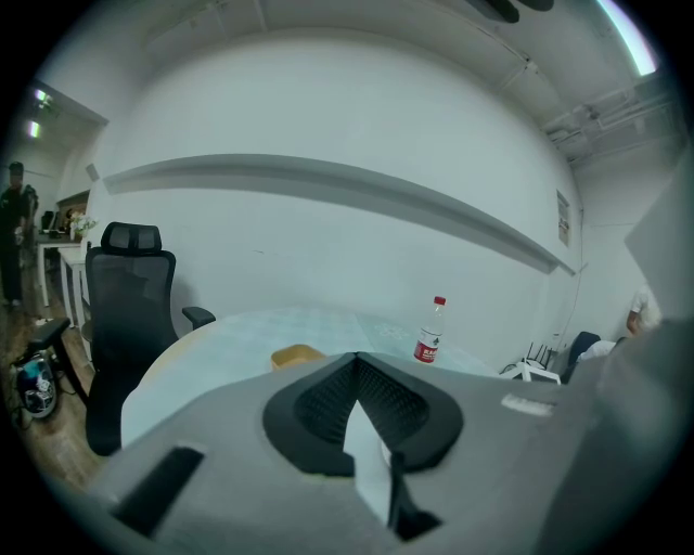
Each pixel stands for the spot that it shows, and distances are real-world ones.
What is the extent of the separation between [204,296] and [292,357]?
0.924 m

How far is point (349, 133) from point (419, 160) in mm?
386

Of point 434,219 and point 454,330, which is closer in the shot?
point 434,219

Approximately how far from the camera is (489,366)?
1.486ft

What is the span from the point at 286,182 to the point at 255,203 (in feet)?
0.714

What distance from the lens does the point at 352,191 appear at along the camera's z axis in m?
0.861

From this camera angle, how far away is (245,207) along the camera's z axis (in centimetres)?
82.3

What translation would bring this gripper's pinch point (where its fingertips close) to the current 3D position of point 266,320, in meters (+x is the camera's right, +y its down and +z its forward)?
(-0.326, 0.116, 0.467)

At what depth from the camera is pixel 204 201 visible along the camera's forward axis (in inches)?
31.12

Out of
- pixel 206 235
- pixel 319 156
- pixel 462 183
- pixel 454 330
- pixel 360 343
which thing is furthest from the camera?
pixel 454 330

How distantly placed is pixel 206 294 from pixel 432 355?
1240mm

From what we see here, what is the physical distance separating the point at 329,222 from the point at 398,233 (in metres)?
0.399

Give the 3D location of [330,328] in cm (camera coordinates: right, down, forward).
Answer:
(-7.5, 21.0, 63.0)

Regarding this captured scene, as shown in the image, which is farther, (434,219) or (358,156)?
(434,219)

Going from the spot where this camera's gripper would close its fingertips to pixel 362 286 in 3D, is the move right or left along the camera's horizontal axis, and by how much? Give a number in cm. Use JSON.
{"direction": "right", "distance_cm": 6.9}

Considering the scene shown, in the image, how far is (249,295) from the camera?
34.63 inches

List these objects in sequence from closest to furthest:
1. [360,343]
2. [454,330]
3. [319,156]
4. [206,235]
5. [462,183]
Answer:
[360,343] < [319,156] < [462,183] < [206,235] < [454,330]

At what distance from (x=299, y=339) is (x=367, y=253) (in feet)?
1.926

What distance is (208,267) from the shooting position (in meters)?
0.839

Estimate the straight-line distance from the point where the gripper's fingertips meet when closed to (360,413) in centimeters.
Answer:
26.7

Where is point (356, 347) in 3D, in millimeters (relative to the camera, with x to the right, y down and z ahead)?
(24, 240, 524)

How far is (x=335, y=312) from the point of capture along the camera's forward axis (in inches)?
33.12

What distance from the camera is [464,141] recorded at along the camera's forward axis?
721 mm

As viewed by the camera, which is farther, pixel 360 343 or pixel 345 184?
pixel 345 184

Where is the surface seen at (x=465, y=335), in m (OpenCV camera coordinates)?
(0.862, 0.439, 1.024)

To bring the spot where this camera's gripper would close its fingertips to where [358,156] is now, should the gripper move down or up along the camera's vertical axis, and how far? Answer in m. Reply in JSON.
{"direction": "up", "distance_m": 0.641}

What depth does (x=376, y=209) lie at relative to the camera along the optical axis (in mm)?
883
